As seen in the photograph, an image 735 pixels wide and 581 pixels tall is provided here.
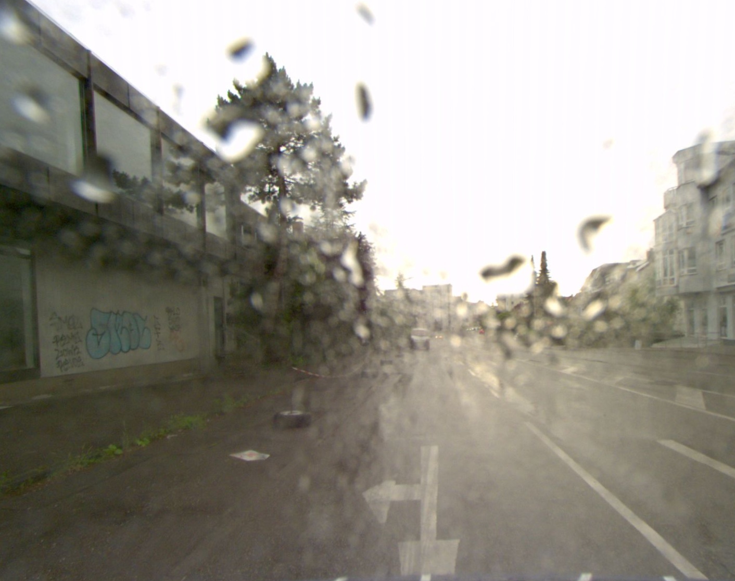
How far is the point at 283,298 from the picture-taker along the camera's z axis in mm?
21842

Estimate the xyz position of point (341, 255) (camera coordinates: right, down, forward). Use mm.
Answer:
(-1323, -2104, 30940)

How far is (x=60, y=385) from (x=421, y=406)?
8110 millimetres

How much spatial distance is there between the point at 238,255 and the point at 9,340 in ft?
24.5

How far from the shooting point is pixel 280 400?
40.2ft

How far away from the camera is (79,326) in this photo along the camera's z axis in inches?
480

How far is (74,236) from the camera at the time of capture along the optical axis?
10.8m

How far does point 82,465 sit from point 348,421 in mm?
4400

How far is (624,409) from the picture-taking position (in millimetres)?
8587

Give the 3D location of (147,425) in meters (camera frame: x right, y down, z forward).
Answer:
(-3.71, 2.36, 8.56)

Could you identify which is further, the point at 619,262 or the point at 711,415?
the point at 619,262

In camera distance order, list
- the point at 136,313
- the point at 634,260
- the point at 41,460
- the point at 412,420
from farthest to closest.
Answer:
the point at 634,260 > the point at 136,313 > the point at 412,420 > the point at 41,460

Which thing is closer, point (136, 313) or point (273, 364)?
point (136, 313)

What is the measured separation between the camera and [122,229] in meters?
11.9

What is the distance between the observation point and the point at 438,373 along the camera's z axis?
18.7m

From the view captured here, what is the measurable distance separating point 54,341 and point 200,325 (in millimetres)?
6600

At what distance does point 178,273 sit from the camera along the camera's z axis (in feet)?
54.8

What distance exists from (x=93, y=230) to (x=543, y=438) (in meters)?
10.1

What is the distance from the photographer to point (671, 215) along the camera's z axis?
98.5ft

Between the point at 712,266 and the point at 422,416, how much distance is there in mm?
26628

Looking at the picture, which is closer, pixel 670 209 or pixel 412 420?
pixel 412 420

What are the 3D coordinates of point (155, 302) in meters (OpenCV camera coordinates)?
(-6.24, 0.47, 15.40)

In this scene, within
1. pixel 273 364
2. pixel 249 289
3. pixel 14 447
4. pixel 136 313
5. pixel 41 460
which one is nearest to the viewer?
pixel 41 460
